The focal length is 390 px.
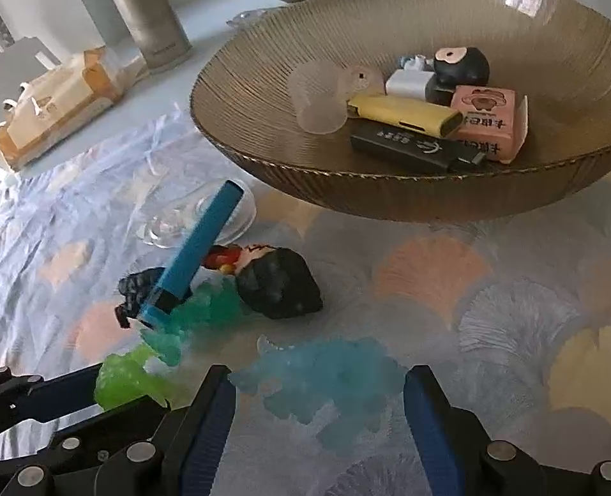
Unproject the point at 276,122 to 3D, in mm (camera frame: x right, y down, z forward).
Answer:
(-19, -81, 244)

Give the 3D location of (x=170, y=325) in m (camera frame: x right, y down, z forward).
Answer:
(-0.059, 0.033, 0.162)

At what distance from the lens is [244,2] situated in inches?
24.87

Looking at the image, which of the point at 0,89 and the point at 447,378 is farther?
the point at 0,89

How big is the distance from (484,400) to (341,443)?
0.06 metres

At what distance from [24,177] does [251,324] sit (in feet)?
1.43

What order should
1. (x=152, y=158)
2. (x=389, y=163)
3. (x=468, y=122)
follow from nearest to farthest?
(x=468, y=122), (x=389, y=163), (x=152, y=158)

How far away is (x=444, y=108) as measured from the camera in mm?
197

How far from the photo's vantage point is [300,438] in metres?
0.14

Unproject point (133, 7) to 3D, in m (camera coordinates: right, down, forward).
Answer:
(-0.225, -0.318, 0.409)

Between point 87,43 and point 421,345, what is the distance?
98.6cm

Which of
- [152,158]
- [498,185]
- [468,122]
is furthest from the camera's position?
[152,158]

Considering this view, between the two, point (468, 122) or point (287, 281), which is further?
point (468, 122)

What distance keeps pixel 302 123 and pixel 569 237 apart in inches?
6.86

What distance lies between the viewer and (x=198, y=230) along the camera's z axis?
17.8 cm

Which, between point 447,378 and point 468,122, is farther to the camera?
point 468,122

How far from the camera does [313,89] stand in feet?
0.80

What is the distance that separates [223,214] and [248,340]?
6.1cm

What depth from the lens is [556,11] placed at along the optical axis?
0.19 m

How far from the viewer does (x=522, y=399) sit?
125 mm

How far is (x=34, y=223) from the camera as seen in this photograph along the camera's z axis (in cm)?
32.0

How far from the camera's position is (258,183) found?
24.6cm

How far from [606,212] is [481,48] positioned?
0.530ft
